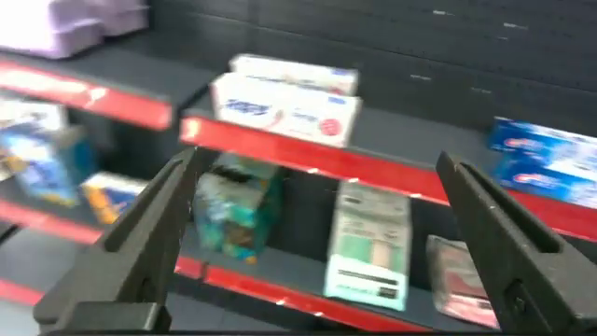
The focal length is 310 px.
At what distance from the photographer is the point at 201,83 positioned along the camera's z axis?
512 millimetres

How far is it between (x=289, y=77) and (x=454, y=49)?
350 mm

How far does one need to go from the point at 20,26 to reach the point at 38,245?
886 mm

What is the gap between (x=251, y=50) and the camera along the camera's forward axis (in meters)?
0.671

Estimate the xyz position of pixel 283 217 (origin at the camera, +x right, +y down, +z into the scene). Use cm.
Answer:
(-3.4, 11.4, 81.1)

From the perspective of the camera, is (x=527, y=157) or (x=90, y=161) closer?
(x=527, y=157)

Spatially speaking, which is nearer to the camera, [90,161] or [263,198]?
[263,198]

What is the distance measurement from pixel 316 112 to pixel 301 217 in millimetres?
453

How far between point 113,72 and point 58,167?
1.203 feet

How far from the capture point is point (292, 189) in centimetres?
81.6

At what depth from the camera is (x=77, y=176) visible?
29.25 inches

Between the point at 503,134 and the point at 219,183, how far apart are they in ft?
1.633

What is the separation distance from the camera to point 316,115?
41.1 centimetres

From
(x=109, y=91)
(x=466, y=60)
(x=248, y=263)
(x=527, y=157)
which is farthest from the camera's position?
(x=248, y=263)

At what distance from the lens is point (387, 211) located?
28.34 inches

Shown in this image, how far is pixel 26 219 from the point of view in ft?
2.554

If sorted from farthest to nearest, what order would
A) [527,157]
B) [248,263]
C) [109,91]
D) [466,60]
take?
[248,263]
[466,60]
[109,91]
[527,157]

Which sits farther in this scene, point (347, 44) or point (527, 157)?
point (347, 44)

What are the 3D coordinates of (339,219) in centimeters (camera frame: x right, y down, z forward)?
(9.9, 10.7, 70.9)

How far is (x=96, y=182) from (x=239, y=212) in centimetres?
33.9

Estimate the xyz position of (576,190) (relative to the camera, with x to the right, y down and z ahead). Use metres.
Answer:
(0.344, 0.021, 0.373)

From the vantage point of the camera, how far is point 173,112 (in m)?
0.457

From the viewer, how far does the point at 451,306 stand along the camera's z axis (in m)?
0.657
